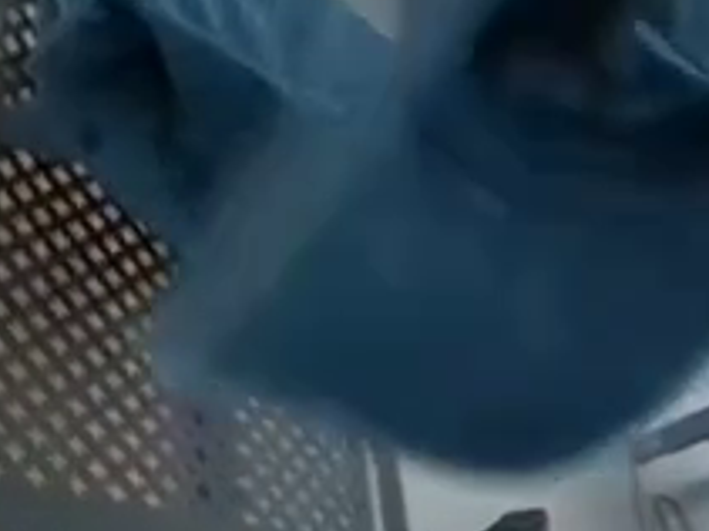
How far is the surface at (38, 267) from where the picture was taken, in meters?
0.456 meters
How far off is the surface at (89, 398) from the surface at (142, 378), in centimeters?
2.9 centimeters
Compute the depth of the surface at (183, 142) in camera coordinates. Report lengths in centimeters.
45.1 centimeters
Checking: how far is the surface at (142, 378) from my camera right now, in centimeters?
46.5 centimeters
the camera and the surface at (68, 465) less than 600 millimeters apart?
yes
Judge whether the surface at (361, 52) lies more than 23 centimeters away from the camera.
yes
